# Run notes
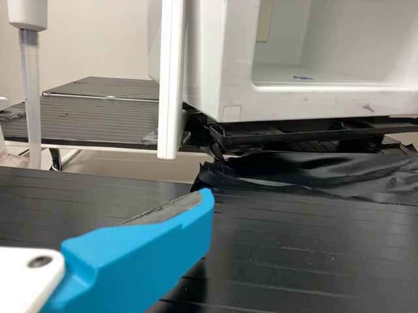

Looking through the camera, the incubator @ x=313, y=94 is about 32.6 cm away.
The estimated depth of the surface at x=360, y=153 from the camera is 36.0 cm.
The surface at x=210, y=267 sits 19.8 cm from the camera.
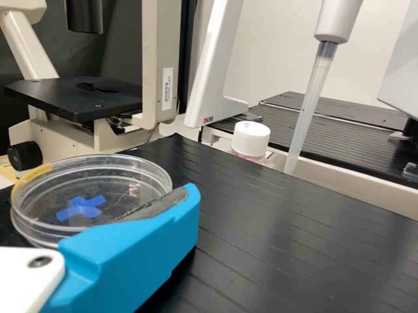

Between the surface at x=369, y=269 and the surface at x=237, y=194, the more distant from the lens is the surface at x=237, y=194.
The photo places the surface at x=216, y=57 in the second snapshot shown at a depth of 38.7 cm.
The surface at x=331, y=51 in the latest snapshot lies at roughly 30.1 cm from the camera.
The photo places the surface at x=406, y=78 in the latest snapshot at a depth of 44.8 cm.
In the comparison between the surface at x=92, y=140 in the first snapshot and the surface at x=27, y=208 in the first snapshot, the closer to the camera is the surface at x=27, y=208 in the first snapshot.
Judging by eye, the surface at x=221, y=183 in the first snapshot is 30.3 cm from the camera.
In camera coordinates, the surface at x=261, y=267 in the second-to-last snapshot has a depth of 20.1 cm.
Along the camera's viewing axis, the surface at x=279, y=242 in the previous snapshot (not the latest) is 22.7 cm out.
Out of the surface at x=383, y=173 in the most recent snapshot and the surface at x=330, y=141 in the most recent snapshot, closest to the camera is the surface at x=383, y=173 in the most recent snapshot.
